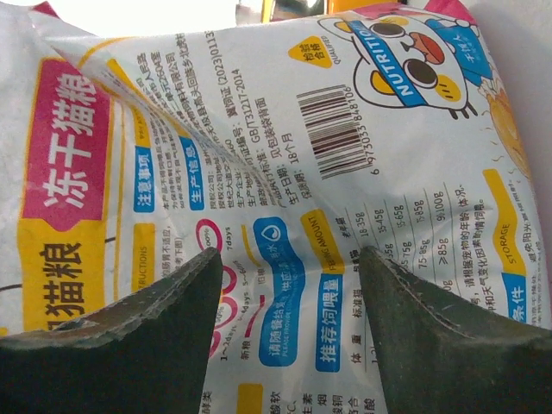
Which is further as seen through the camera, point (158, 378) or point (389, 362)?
point (389, 362)

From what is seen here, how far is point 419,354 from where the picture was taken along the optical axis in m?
0.08

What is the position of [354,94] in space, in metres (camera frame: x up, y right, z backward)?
(0.041, 0.028, -0.133)

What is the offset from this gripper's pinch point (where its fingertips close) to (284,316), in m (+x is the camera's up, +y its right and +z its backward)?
(-0.023, -0.003, 0.009)

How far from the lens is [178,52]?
13.9 cm

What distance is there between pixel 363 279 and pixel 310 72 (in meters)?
0.08

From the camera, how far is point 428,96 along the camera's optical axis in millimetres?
136

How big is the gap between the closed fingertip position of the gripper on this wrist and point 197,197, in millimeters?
45

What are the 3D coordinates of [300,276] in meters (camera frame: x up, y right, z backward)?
(-0.028, 0.010, -0.148)

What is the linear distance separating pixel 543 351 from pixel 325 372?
0.10 metres

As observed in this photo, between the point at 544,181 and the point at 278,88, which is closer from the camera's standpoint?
the point at 278,88

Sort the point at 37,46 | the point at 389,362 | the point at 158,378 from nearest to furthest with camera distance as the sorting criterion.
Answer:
the point at 158,378, the point at 389,362, the point at 37,46

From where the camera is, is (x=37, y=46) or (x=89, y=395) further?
(x=37, y=46)

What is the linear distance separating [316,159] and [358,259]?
0.04 metres

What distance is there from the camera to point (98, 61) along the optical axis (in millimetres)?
144

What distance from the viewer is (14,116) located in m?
0.17

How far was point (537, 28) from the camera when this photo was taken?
163 mm

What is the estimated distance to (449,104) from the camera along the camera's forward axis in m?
0.14

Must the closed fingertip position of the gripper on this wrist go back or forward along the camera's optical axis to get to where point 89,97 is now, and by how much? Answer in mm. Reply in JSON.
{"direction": "forward", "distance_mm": 29}

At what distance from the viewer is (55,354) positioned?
0.05 meters

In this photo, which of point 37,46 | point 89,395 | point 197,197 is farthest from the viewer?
point 37,46

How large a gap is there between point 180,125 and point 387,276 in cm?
9.5

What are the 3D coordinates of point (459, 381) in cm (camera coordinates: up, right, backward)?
(-2.9, 3.1, -6.0)

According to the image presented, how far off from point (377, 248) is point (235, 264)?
0.06 m

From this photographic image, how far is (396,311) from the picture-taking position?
0.321 feet

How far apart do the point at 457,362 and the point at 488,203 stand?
84mm

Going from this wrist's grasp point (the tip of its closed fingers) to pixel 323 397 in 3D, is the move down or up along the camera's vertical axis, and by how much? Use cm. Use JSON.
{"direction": "down", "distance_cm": 4.8}
